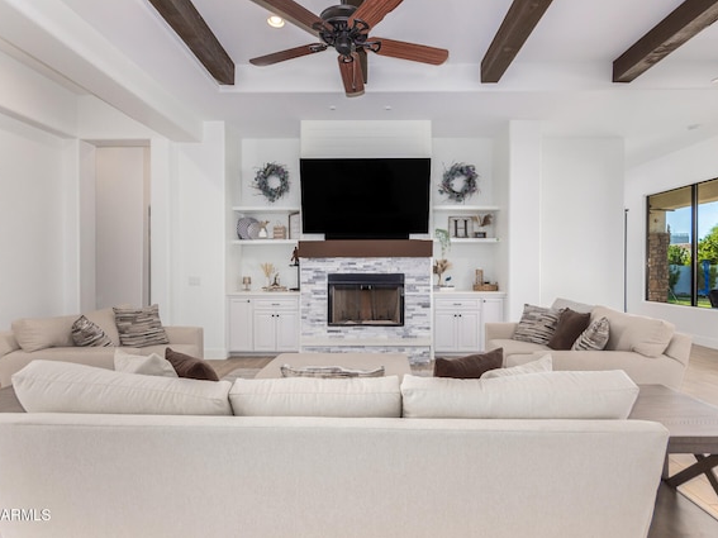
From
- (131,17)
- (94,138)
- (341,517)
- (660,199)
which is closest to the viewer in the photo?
(341,517)

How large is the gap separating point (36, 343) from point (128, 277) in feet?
10.6

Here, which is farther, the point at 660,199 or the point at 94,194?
the point at 660,199

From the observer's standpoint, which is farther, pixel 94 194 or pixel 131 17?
pixel 94 194

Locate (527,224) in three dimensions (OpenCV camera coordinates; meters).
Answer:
(2.06, -0.54, 5.48)

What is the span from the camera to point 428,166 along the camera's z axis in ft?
18.2

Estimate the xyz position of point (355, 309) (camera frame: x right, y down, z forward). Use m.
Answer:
(-0.05, 0.52, 5.75)

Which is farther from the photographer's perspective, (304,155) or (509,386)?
(304,155)

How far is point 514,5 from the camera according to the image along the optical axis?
3202 mm

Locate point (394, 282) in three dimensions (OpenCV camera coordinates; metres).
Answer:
(0.45, 0.18, 5.65)

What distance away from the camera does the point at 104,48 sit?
360 centimetres

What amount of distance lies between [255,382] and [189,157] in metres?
4.74

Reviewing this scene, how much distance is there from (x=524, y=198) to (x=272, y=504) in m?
4.90

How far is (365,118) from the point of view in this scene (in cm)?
549

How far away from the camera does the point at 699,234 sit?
262 inches

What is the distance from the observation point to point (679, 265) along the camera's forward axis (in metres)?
7.06

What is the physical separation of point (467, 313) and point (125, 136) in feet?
15.6

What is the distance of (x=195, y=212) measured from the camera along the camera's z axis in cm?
569

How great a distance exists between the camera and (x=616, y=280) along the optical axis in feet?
19.8

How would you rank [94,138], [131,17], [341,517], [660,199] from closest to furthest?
[341,517] < [131,17] < [94,138] < [660,199]

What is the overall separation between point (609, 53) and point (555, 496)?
4.24 meters

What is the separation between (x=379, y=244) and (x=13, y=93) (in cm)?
403

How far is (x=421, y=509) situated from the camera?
146cm
